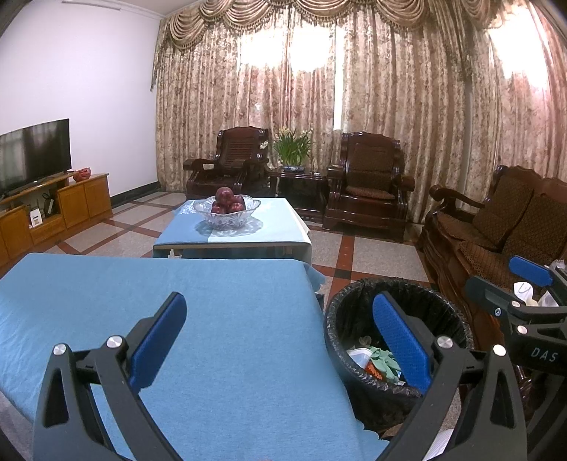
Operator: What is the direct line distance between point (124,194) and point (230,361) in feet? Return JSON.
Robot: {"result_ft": 12.0}
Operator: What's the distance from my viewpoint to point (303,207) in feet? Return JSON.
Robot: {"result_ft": 8.0}
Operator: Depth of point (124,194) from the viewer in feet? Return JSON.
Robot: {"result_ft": 9.7}
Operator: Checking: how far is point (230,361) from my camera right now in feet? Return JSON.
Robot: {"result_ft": 1.1}
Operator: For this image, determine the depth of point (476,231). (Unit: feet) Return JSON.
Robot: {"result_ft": 4.3}
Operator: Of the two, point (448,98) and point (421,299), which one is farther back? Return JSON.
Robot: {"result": "point (448,98)"}
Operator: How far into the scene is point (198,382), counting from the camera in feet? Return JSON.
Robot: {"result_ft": 1.0}
